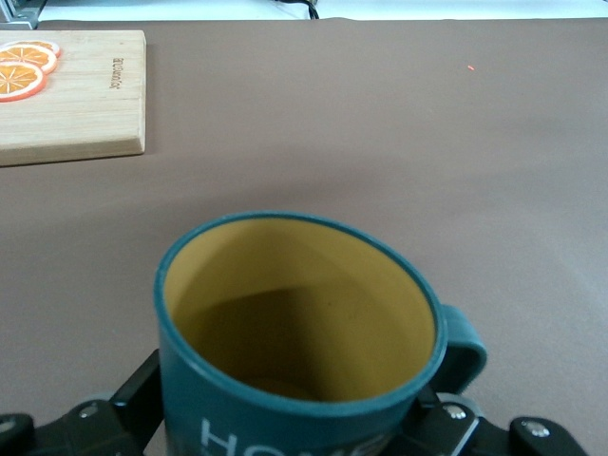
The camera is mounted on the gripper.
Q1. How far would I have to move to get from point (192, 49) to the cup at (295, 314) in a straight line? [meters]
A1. It's about 0.427 meters.

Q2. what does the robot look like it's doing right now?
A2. It seems to be holding or grasping a mug between its black gripper fingers, probably to pick it up or move it.

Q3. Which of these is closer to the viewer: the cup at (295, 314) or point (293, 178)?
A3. The cup at (295, 314) sits closer.

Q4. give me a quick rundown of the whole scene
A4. A teal mug with a yellow inside sits at the bottom of the view, between black gripper parts. Behind it is a plain brownish-grey surface with a light wooden board at the upper left. A bright strip runs along the top edge, with a bit of metal hardware and a dark cable.

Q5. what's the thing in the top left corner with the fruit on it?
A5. It's a light wooden board, like a cutting board, with orange citrus slices shown on it.

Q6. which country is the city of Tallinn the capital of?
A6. Tallinn is the capital of Estonia.

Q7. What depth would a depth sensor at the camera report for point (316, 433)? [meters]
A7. Around 0.080 meters.

